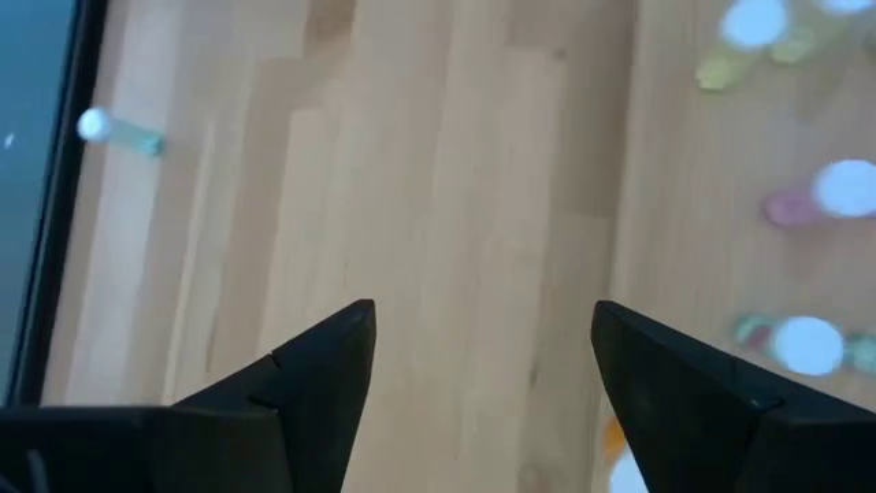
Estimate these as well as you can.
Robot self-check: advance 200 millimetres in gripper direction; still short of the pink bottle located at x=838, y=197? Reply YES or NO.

NO

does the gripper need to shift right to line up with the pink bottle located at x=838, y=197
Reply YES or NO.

YES

